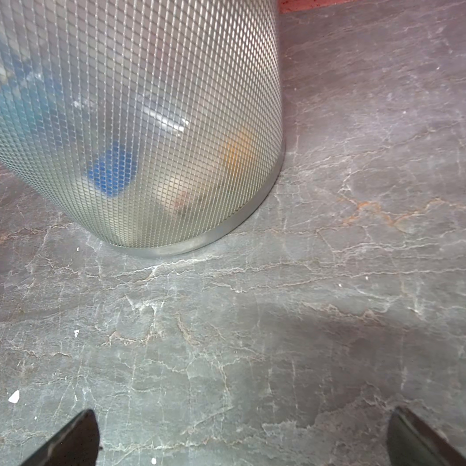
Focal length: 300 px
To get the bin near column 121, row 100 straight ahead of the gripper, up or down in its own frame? up
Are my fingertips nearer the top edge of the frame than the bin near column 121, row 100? no
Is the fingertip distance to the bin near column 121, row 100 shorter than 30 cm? yes
